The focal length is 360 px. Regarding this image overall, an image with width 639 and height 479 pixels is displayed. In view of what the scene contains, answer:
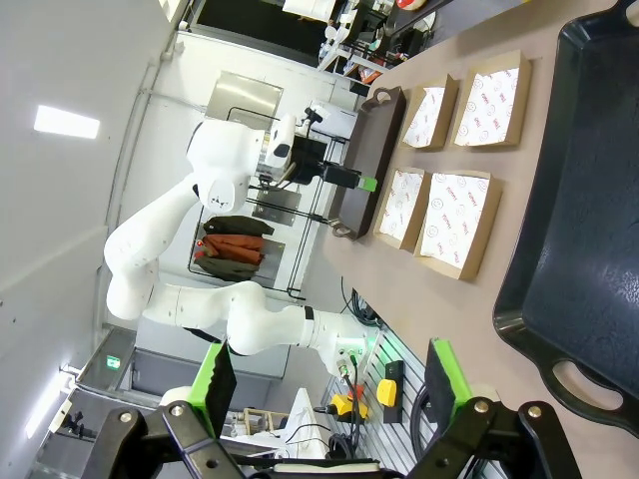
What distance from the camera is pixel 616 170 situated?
0.258m

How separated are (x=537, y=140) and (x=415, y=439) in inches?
23.93

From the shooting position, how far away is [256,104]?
156.40 inches

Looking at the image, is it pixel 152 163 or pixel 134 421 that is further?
pixel 152 163

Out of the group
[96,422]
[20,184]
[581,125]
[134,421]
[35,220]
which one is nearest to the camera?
[134,421]

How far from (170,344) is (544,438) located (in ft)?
14.943

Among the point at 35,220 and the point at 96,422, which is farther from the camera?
the point at 96,422

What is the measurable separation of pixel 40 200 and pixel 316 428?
244.6 centimetres

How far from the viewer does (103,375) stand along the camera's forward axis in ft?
10.443

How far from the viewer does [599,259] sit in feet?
0.877

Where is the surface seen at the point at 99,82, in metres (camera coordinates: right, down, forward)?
(-1.878, -1.410, 2.442)

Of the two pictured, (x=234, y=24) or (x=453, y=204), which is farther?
(x=234, y=24)

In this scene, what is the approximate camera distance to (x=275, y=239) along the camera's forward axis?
4276 mm

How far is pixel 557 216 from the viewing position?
329 millimetres

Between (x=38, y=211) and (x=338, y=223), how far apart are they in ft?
7.709

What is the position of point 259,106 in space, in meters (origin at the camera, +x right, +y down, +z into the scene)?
(-0.718, -1.664, 3.982)

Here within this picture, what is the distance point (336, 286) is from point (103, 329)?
9.397 feet

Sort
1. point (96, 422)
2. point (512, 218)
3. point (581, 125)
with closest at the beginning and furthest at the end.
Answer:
point (581, 125)
point (512, 218)
point (96, 422)

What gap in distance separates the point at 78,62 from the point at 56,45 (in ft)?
1.199

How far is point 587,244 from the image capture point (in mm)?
284

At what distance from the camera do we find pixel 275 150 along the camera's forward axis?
0.574 m

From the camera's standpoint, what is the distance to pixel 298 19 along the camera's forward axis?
393.8 cm

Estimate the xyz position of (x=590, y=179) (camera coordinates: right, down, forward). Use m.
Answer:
(0.274, -0.070, 0.289)
